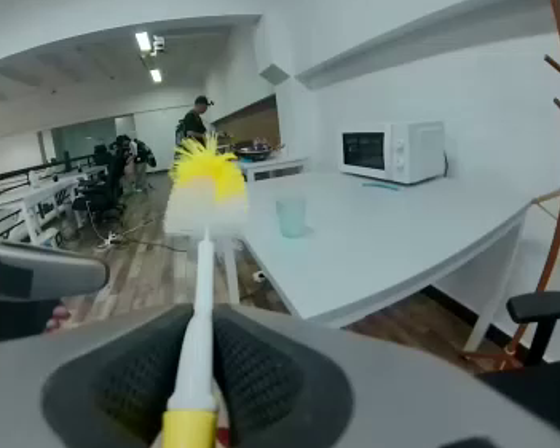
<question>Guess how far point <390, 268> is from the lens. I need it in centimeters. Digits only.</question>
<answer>48.4</answer>
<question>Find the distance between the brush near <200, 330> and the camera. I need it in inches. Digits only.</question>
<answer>3.9</answer>
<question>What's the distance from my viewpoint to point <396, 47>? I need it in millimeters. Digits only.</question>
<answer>1178</answer>
